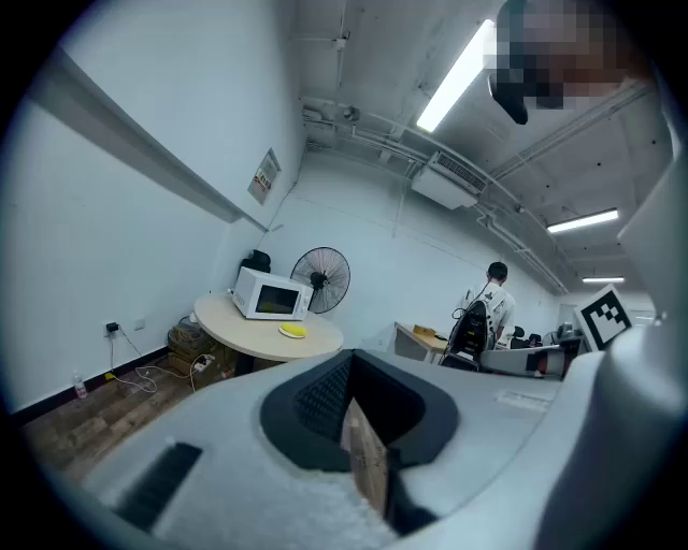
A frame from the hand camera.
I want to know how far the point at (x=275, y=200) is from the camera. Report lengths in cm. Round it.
about 205 cm
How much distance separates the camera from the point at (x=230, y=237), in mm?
about 1517 mm
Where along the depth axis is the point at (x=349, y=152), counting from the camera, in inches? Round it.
about 93 in
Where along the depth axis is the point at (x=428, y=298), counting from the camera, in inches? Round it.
about 100 in
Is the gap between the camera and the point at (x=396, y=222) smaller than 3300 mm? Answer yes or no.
yes
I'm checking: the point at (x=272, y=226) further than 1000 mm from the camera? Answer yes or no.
yes
